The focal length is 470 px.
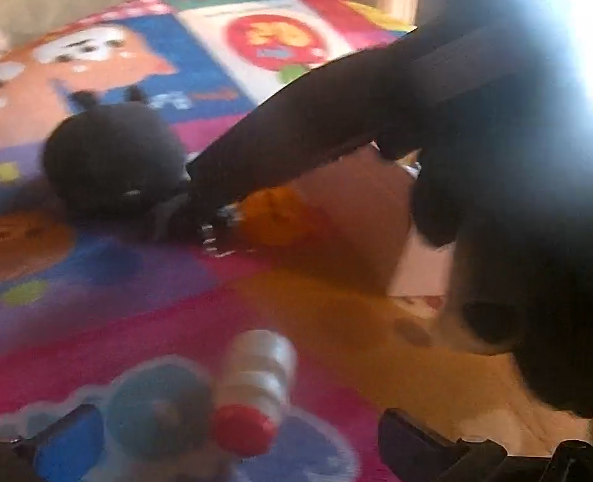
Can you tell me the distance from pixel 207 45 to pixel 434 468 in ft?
1.635

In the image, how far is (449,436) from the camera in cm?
17.5

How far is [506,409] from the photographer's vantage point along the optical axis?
197mm

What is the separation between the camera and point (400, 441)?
0.118 m

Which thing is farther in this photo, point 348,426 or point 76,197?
point 76,197

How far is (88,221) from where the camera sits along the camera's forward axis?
0.261 m

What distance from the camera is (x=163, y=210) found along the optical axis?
260 millimetres

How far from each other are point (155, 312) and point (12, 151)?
0.188 meters

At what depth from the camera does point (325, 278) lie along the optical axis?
25.9 centimetres

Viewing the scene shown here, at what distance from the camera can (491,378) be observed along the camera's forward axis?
215 millimetres

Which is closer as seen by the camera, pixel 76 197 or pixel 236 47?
pixel 76 197

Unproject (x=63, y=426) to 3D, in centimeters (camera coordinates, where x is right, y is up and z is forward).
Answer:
(-5.9, -4.7, 10.2)

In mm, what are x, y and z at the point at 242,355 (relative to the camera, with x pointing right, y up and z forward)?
(-17, -36, 146)

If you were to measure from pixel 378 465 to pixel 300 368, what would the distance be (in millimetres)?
55

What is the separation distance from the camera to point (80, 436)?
106 mm

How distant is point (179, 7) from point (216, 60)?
12.1cm

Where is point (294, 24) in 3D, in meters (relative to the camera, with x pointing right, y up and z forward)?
(0.004, 0.287, 0.573)

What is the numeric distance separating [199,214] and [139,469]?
0.511 feet

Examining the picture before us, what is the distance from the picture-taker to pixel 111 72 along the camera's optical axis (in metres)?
0.397

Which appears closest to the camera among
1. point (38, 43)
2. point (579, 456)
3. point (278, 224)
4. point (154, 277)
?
point (579, 456)

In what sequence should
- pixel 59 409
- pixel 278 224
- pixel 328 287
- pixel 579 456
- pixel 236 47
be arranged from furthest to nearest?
1. pixel 236 47
2. pixel 278 224
3. pixel 328 287
4. pixel 59 409
5. pixel 579 456

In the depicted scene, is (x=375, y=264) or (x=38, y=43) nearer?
(x=375, y=264)

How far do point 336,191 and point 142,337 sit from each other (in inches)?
6.59
